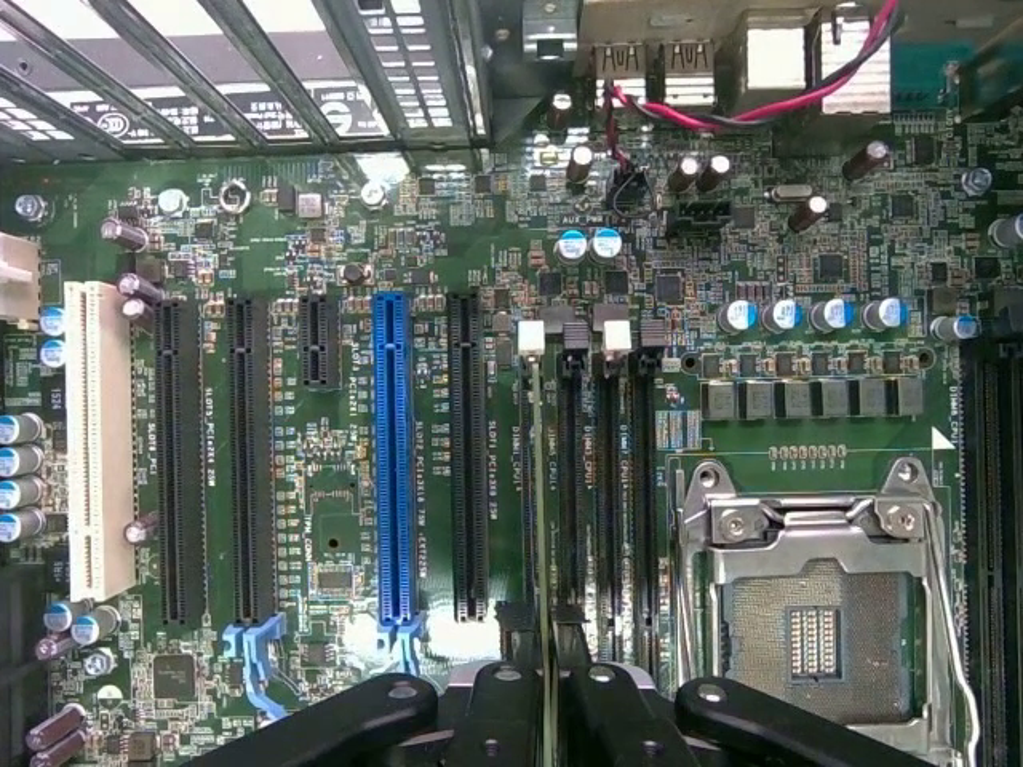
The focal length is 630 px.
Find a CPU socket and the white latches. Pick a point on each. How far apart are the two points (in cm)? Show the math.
CPU socket: at (814, 623), depth ≈ 17.5 cm
White latches: at (533, 337), depth ≈ 16.1 cm
Difference across the image ≈ 11.2 cm
Depth difference = 17.5 - 16.1 = 1.4 cm
Total distance = sqrt(difference across the image^2 + depth difference^2) = sqrt(11.2^2 + 1.4^2) = 11.3 cm
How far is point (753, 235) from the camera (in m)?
0.178
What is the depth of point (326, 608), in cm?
17.9
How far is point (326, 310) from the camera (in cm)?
17.6
